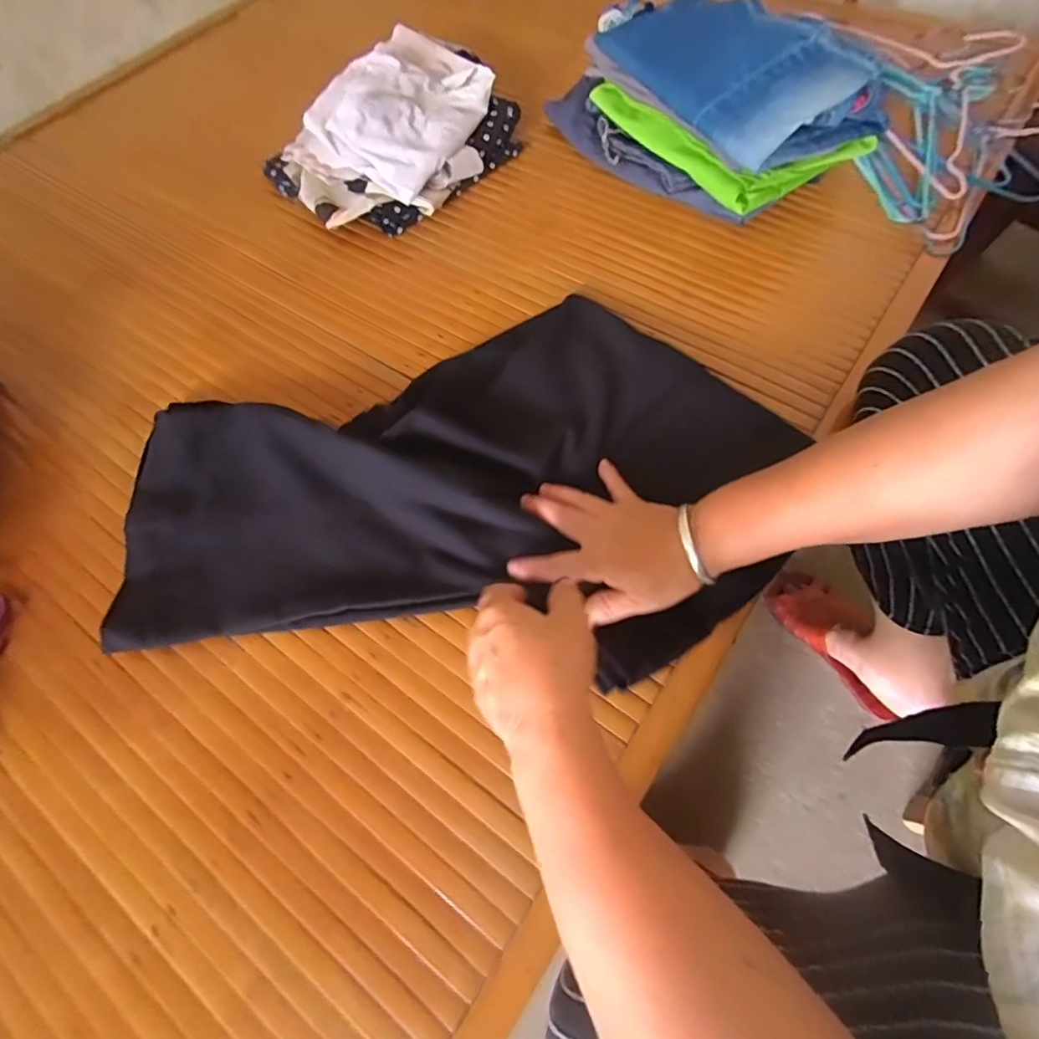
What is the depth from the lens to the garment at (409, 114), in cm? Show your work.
Edge pixels: (445, 45), (332, 168)
Real size parallel to the image plane ≈ 19.3 cm
Size in the image = √((445 - 332)² + (168 - 45)²) = 167 px
Focal length ≈ 550 px
Depth = focal length × real size / size in the image = 550 × 19.3 / 167 = 63.6 cm
